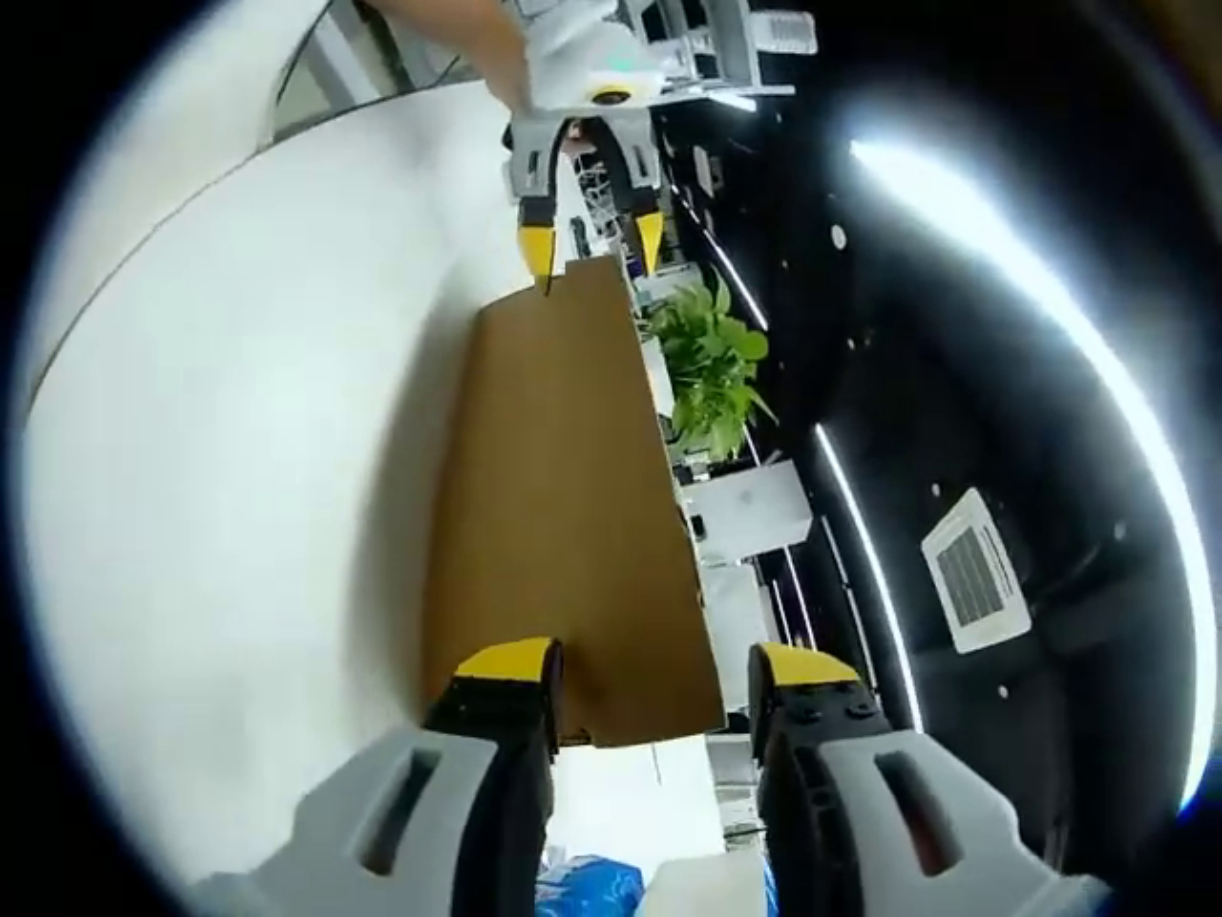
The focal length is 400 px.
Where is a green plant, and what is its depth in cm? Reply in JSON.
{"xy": [711, 375], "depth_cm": 74.4}
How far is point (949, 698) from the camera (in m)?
2.218
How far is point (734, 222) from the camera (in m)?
4.614
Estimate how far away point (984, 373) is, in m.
1.637
